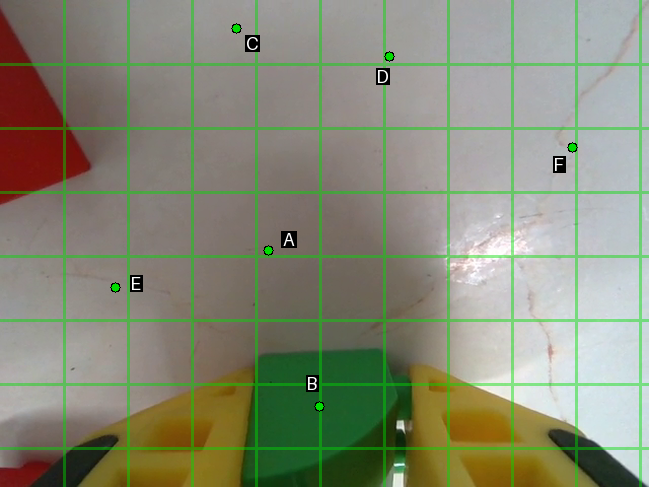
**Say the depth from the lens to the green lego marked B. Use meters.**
0.074

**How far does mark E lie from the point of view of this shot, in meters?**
0.083

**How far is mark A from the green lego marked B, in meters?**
0.032

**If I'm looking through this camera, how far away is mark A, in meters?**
0.082

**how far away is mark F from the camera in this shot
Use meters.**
0.078

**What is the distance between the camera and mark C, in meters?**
0.067

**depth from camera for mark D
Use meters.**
0.070

